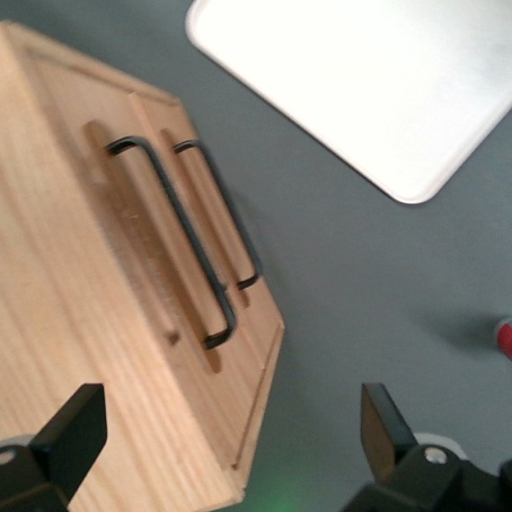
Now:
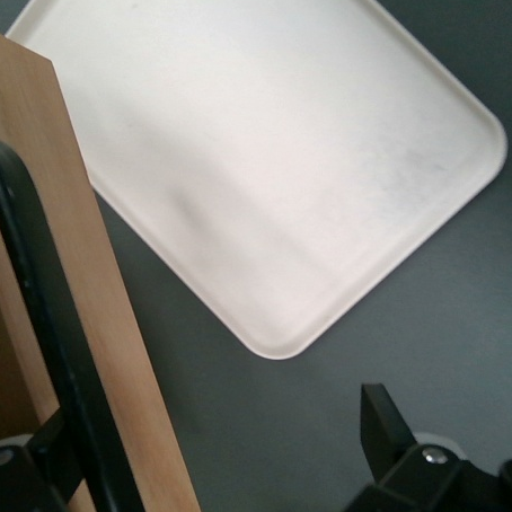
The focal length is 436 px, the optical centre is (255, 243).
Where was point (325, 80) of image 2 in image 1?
[433, 2]
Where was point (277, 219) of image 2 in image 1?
[406, 105]
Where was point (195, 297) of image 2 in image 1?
[349, 170]
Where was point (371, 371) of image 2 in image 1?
[479, 203]
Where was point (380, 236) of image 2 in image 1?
[479, 106]
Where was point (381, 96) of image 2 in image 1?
[474, 8]
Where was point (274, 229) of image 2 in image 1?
[404, 113]
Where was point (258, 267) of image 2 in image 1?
[394, 141]
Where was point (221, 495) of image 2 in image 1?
[378, 310]
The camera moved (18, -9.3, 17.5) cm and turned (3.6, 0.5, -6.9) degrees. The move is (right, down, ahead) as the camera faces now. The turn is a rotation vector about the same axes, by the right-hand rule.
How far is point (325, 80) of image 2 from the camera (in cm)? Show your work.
In image 1: (433, 2)
Lens distortion: small
With the camera's turn undone = (433, 2) rotated by (-3.6, -0.5, 6.9) degrees = (448, 59)
Shift in x = 448 - 325 = 123 px
Pixels from centre = 448 - 255 = 193 px
Depth = (focal length · move right - pixels from centre · move ahead) / shift = (436 · 18 - 193 · 17.5) / 123 = (7848 - 3377.5) / 123 = 4470.5 / 123 = 36.3 cm
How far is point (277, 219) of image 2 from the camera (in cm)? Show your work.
In image 1: (406, 105)
Lens distortion: small
With the camera's turn undone = (406, 105) rotated by (-3.6, -0.5, 6.9) degrees = (413, 153)
Shift in x = 413 - 277 = 136 px
Pixels from centre = 413 - 255 = 158 px
Depth = (focal length · move right - pixels from centre · move ahead) / shift = (436 · 18 - 158 · 17.5) / 136 = (7848 - 2765) / 136 = 5083 / 136 = 37.4 cm
